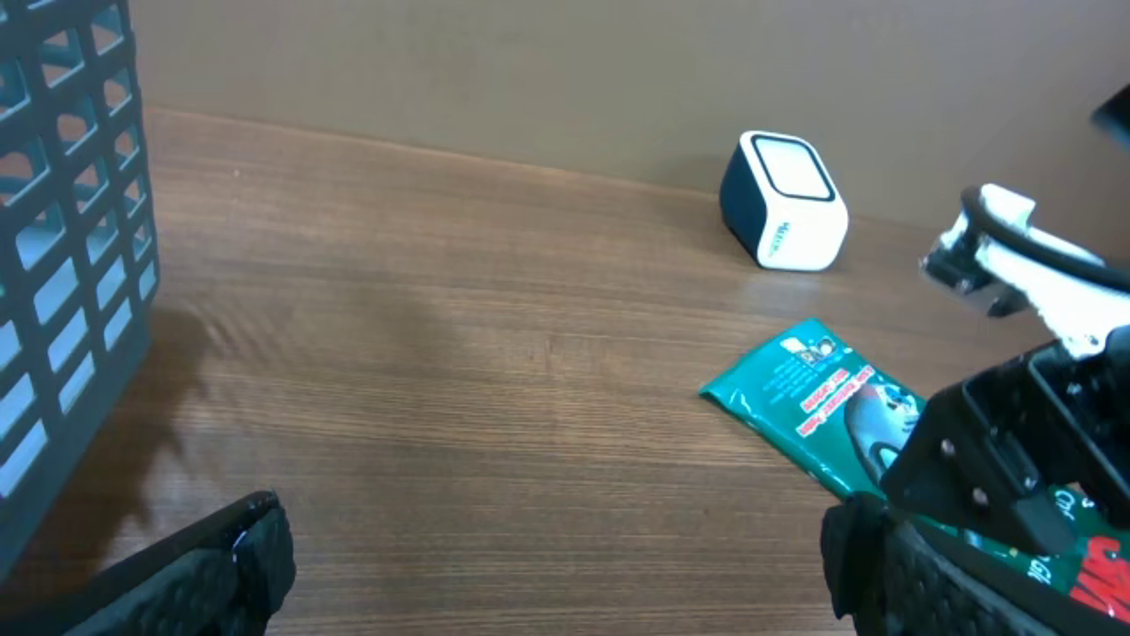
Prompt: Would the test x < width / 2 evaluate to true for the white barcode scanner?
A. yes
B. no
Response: B

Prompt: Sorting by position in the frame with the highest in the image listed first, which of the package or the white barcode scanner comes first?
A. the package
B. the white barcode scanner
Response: B

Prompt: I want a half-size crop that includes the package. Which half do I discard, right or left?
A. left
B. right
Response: A

